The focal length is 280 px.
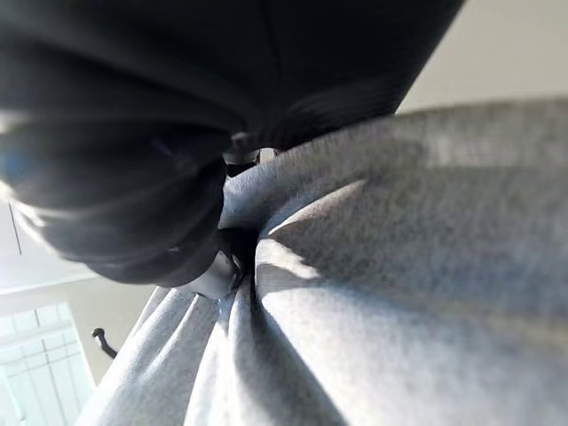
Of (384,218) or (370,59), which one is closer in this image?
(370,59)

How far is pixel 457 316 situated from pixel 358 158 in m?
0.045

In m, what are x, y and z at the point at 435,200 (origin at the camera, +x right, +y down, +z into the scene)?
(0.041, -0.007, 0.070)

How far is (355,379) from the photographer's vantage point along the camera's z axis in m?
0.059

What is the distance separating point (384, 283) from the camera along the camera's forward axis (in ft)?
0.227

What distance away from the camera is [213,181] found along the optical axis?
2.77 inches

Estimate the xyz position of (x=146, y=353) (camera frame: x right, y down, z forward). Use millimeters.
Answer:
(-40, 41, 91)

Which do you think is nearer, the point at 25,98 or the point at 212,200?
the point at 25,98

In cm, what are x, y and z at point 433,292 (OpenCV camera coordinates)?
(3.7, 1.5, 6.3)

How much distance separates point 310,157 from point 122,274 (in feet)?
0.194

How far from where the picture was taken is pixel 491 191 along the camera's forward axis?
64mm

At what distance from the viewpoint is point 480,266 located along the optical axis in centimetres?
6.2

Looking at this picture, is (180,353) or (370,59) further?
(180,353)

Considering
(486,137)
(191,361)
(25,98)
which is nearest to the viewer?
(25,98)

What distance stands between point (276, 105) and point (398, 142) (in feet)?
0.106

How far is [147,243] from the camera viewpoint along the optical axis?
63mm

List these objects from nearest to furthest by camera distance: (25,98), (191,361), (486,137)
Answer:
1. (25,98)
2. (486,137)
3. (191,361)

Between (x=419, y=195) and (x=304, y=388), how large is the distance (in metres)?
0.054

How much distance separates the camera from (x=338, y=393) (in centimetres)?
5.9

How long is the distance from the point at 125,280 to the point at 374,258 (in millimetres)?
64

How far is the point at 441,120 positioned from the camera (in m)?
0.065

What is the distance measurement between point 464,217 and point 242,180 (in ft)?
0.200

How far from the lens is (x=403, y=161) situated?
7.3 cm
